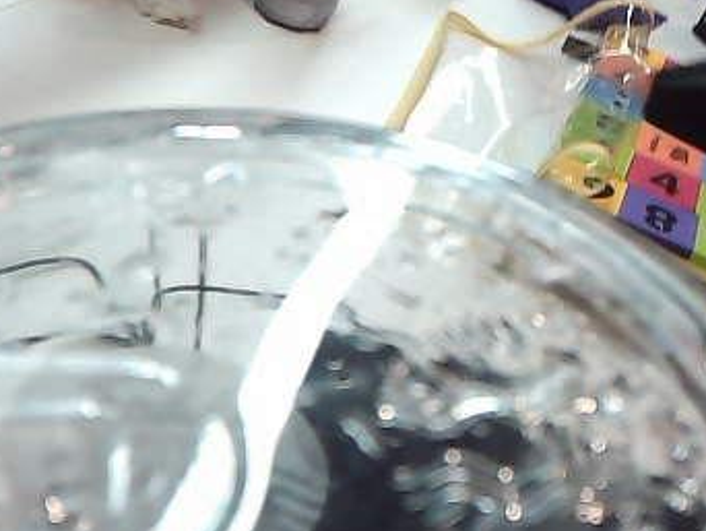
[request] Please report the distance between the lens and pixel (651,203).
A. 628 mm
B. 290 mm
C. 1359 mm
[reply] A. 628 mm
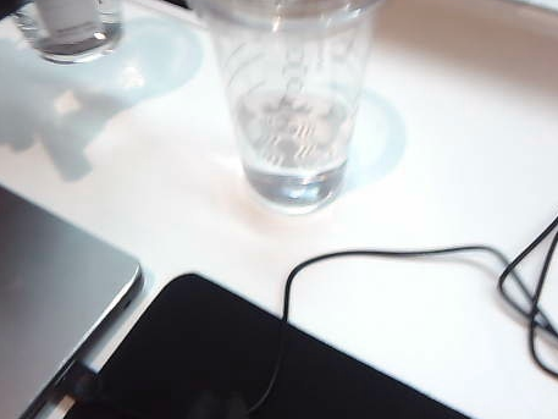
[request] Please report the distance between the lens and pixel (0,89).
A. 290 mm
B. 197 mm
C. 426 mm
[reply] C. 426 mm
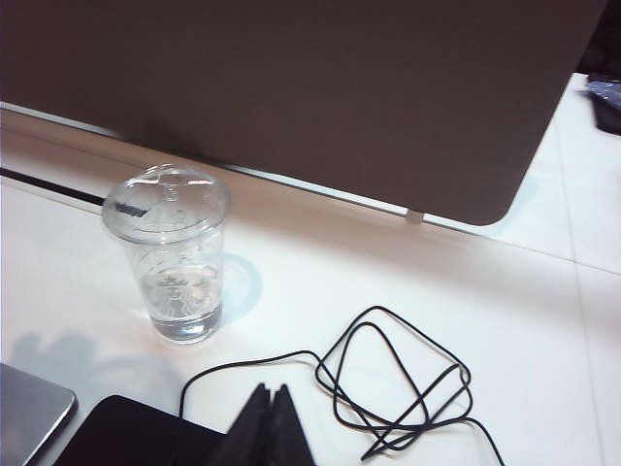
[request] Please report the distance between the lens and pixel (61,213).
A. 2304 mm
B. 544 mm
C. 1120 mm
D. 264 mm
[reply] B. 544 mm
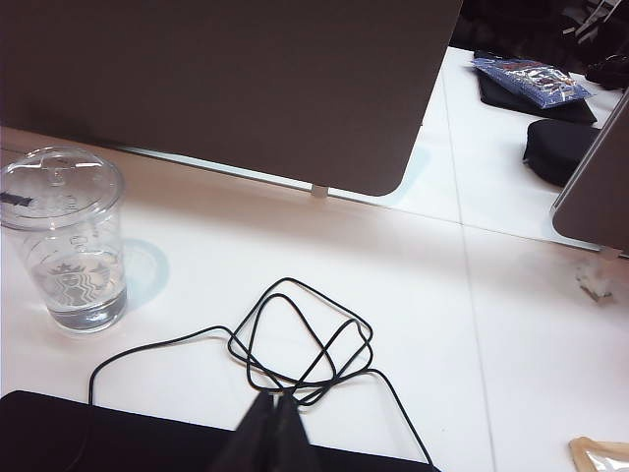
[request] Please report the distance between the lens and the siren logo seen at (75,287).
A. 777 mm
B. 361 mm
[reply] B. 361 mm
